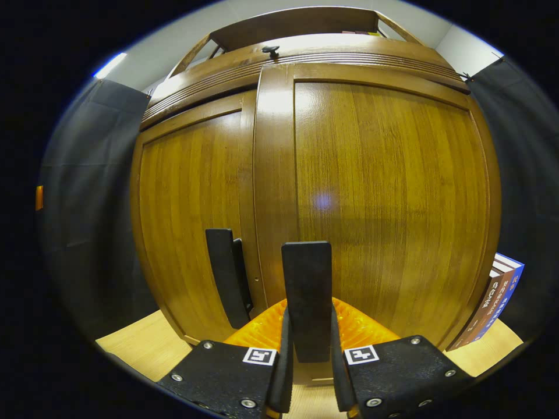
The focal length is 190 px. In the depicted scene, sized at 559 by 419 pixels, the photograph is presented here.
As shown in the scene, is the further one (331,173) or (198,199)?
(198,199)

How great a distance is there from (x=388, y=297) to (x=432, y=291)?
0.070 metres

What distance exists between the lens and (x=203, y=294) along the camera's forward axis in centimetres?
25.8

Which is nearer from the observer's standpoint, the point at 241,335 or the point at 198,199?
the point at 241,335

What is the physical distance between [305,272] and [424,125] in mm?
217

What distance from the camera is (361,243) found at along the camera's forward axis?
177mm

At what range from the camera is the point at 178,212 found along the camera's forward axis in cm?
24.1

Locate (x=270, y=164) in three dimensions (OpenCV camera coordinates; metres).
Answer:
(-0.009, -0.049, 0.177)

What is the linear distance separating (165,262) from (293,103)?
32.3 cm

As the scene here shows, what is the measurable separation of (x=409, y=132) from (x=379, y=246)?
14.8 cm

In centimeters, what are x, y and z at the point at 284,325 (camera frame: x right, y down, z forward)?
(0.0, 8.1, 9.5)

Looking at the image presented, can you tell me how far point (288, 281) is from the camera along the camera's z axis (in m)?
0.117

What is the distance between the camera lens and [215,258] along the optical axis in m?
0.192

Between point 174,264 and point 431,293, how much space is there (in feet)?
1.266

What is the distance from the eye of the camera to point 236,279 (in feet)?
0.624

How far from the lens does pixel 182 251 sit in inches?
9.87

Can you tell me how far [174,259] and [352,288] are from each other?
0.265 meters

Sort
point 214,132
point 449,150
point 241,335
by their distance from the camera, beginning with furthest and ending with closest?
point 214,132 → point 449,150 → point 241,335

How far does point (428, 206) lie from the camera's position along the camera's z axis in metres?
0.156

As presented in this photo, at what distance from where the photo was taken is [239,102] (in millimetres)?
200

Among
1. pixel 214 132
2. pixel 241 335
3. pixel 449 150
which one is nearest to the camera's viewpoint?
pixel 241 335

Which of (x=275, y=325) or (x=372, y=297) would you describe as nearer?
(x=275, y=325)

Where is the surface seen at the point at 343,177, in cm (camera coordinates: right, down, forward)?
(6.3, -3.6, 17.3)
